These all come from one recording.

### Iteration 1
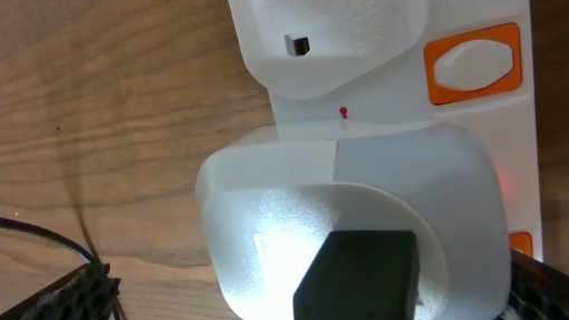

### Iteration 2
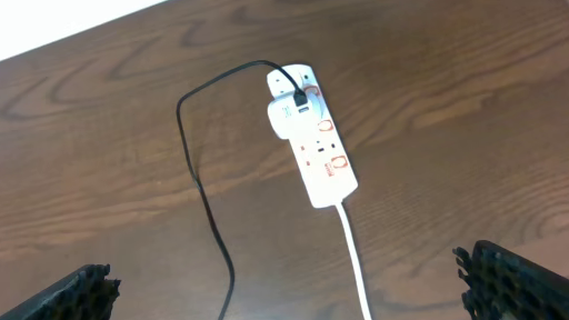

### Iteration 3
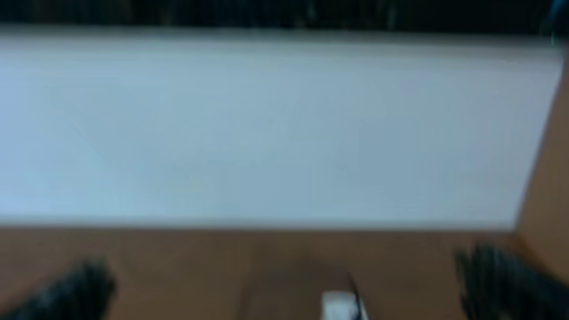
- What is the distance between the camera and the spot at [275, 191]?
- 720mm
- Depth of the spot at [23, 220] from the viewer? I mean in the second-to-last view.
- 531mm
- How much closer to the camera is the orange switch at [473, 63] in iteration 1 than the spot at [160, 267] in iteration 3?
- 562mm
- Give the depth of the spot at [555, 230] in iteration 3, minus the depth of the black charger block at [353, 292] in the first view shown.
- 625mm
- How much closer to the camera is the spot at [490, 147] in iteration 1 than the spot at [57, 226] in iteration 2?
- 433mm
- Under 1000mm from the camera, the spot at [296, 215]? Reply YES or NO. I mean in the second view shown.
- YES
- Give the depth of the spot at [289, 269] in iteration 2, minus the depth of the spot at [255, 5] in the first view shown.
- 383mm
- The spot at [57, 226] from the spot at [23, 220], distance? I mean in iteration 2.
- 58mm
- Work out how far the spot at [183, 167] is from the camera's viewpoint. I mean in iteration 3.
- 683mm
